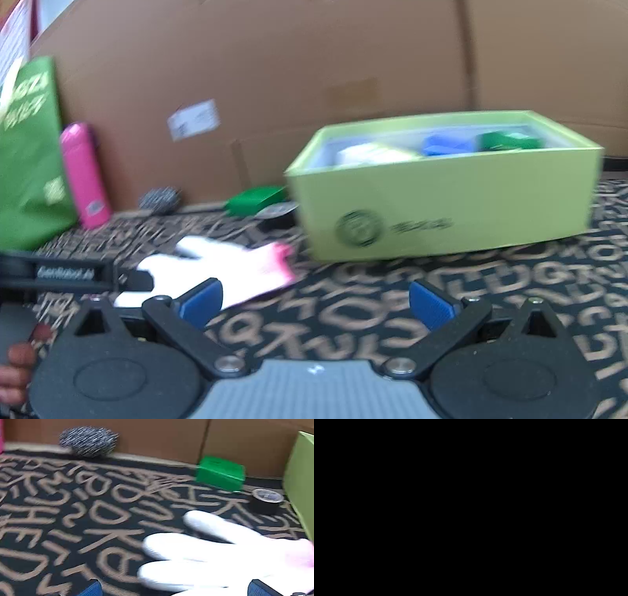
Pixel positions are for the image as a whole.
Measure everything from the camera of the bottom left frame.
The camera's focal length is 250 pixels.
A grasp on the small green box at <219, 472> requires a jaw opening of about 2.5 inches.
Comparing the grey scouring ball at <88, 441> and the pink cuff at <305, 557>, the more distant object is the grey scouring ball.
